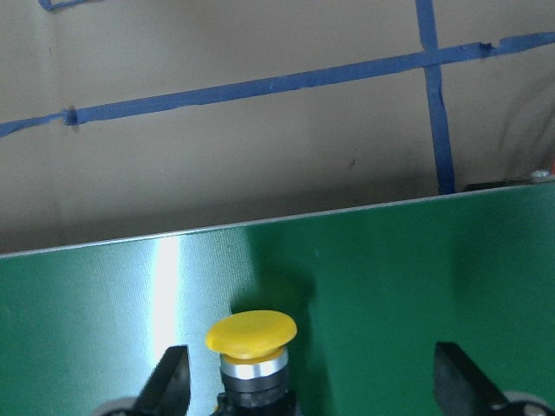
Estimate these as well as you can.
> How far is the yellow button from the end of the gripper fingers (inches)? Roughly is fine. Return JSON.
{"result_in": 1}
